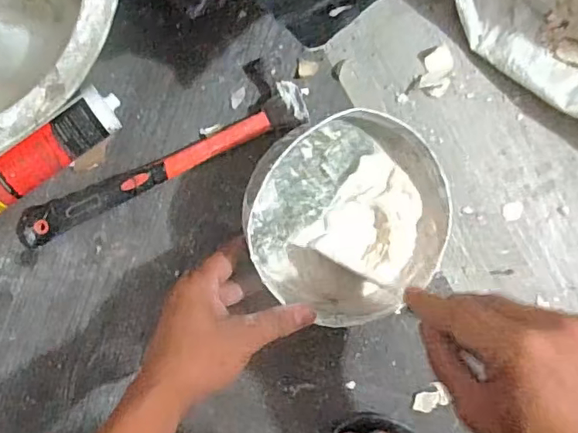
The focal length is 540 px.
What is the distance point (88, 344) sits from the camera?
1.625ft

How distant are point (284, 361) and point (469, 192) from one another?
0.760 feet

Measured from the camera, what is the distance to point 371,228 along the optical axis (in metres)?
0.509

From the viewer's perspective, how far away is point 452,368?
0.374m

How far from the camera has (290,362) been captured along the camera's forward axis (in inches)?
20.45

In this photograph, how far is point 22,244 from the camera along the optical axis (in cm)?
47.9

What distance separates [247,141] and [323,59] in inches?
4.33

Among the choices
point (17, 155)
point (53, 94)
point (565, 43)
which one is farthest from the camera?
point (565, 43)

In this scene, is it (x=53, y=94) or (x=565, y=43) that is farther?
(x=565, y=43)

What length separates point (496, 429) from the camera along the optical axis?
13.59 inches

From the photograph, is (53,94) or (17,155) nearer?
(53,94)

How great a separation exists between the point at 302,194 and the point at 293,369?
167 millimetres

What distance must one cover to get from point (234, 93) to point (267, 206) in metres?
0.125

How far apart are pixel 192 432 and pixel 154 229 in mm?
197

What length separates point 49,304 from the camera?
0.488 metres

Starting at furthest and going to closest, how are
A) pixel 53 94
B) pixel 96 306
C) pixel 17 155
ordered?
pixel 96 306 → pixel 17 155 → pixel 53 94

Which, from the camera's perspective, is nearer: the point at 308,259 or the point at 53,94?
the point at 53,94

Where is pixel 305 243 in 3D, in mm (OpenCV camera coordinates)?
(9, 23, 490)

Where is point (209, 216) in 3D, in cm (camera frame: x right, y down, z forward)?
(-8.0, 0.1, 51.1)

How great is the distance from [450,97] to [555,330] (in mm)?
274

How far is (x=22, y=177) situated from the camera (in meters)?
0.443

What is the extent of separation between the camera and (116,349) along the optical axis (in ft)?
1.639

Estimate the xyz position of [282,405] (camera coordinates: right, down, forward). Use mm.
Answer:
(-11, 177, 521)
